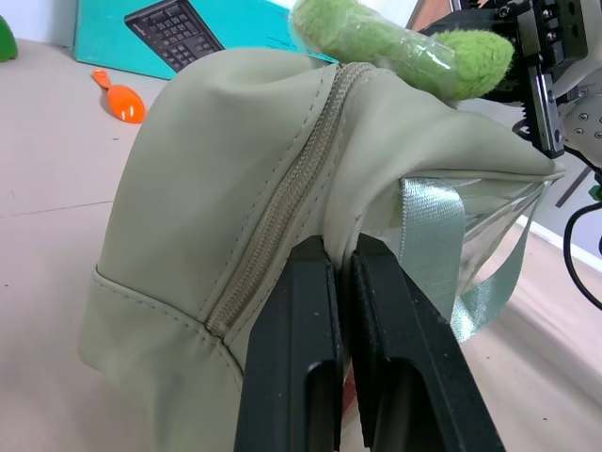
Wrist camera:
Operator: Calculate the distance from pixel 377,246 to pixel 233,342. (Unit: centimetres) Format: JSON
Robot: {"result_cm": 5.6}
Operator: how far away is pixel 23,388 from the camera in this shot
(Unit: centimetres) Format: JSON
Robot: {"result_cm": 15.5}
Operator: How far away from the viewer does pixel 483,313 sit? (Unit: centimetres) Format: JSON
Robot: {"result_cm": 20.1}
Operator: For the log: distance between pixel 410,37 and pixel 167,177? (Unit: centimetres) Format: JSON
Robot: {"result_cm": 9.6}
Operator: Compare the depth of pixel 377,246 and pixel 410,37. Which is farther? Format: JSON
Robot: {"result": "pixel 410,37"}
Operator: What is the depth value of pixel 167,177? (Unit: centimetres) Format: JSON
Robot: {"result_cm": 11.7}
Operator: Tell me how far into the scene pixel 233,342 sits, measured from the camera. (Unit: centimetres) Format: JSON
Robot: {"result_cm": 11.3}
